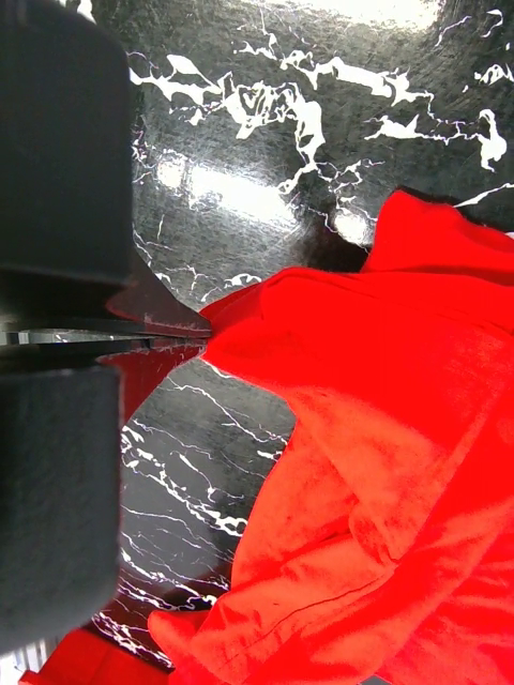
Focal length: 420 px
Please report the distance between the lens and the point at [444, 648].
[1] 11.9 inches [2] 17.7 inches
1
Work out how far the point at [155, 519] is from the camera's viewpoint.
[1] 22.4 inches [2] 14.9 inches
2
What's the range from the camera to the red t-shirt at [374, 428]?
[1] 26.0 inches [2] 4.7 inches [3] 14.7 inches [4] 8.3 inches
4
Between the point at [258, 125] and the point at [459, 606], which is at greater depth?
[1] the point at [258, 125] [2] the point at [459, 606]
2
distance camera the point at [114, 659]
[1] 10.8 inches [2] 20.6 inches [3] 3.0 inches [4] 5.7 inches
2
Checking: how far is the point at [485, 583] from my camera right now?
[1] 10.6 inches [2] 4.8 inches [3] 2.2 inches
1
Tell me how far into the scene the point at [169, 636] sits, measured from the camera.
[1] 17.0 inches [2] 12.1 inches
1
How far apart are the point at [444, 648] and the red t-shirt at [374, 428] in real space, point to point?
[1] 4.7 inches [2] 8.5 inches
2
